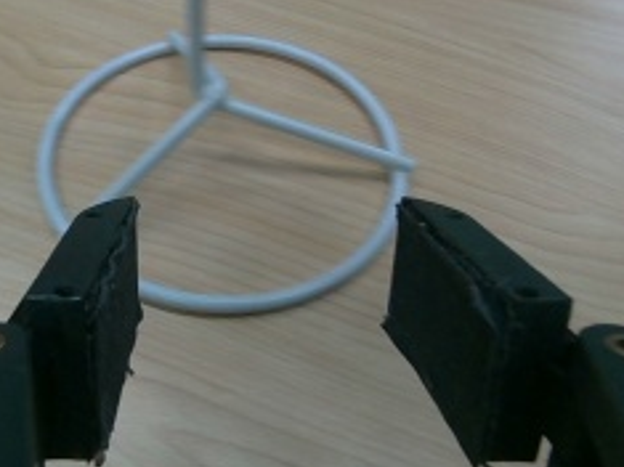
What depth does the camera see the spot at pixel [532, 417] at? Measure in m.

0.080 m.

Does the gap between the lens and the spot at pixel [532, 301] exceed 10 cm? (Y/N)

N.

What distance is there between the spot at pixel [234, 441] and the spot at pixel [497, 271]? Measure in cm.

10.0 cm.

